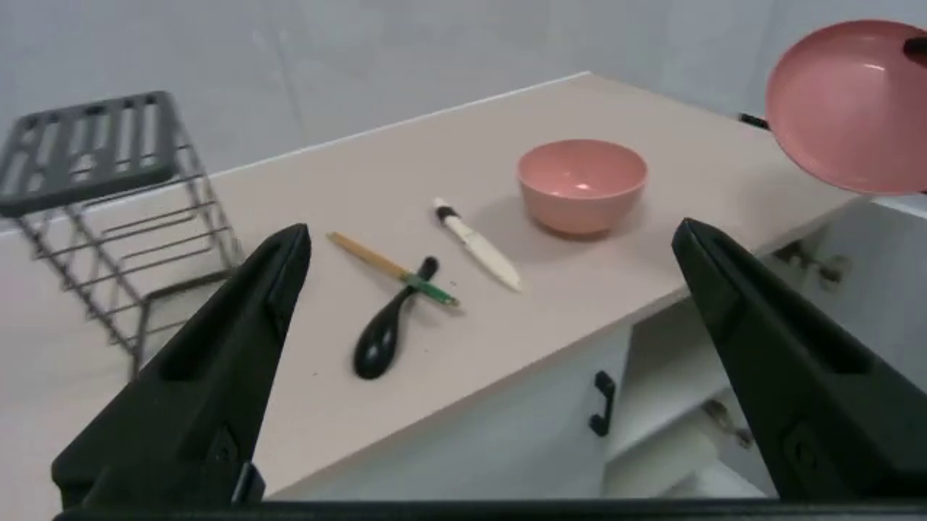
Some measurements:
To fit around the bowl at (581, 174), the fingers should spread 13 centimetres.
